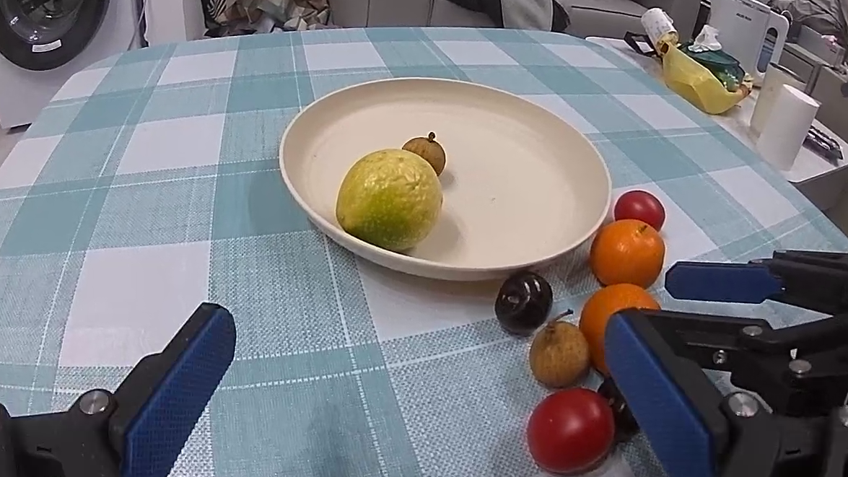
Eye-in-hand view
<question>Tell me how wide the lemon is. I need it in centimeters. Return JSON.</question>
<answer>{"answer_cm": 4.6}</answer>
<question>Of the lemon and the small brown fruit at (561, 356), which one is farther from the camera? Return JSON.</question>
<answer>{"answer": "lemon"}</answer>
